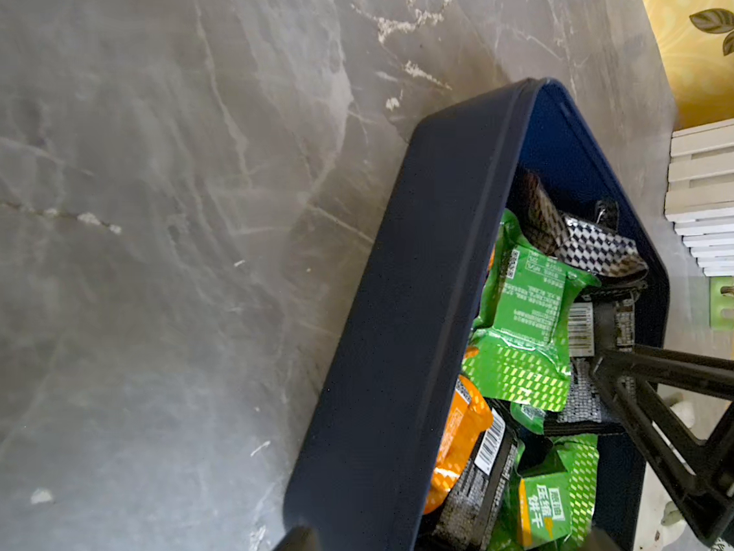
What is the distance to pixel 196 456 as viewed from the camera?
5.43 inches

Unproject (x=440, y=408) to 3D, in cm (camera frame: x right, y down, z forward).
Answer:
(2.2, 3.6, 12.2)

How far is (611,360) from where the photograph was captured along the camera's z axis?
197 millimetres

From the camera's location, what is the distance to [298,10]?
16.3 cm

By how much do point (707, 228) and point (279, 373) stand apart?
475 millimetres

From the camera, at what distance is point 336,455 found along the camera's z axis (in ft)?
0.47

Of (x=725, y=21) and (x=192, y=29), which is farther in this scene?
(x=725, y=21)

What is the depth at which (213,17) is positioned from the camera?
146 millimetres

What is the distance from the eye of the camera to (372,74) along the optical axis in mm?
182

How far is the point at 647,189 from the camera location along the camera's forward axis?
38.1 cm

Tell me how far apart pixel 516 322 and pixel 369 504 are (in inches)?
4.35

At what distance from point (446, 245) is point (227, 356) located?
78mm

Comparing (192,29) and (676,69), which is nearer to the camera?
(192,29)

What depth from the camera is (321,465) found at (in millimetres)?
145

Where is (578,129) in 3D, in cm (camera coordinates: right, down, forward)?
(9.2, -5.9, 17.9)

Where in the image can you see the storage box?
(385, 334)

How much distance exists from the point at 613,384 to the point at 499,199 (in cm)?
11.8
